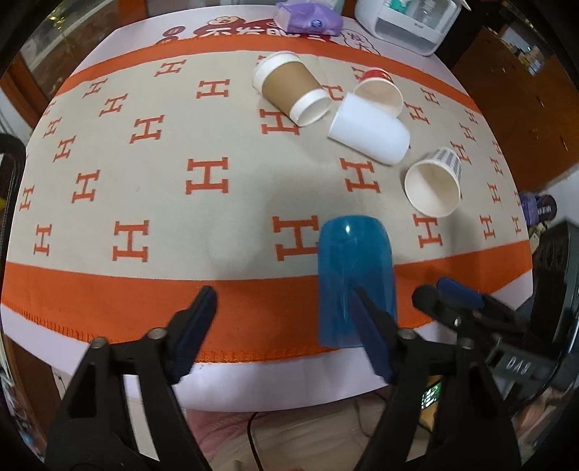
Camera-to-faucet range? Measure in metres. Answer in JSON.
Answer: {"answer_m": null}
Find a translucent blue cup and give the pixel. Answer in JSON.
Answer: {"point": [356, 280]}
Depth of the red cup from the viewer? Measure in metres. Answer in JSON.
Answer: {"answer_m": 0.241}
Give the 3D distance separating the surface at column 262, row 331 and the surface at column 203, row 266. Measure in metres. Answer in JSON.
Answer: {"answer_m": 0.082}
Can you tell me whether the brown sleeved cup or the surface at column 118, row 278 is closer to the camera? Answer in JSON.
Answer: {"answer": "surface at column 118, row 278"}
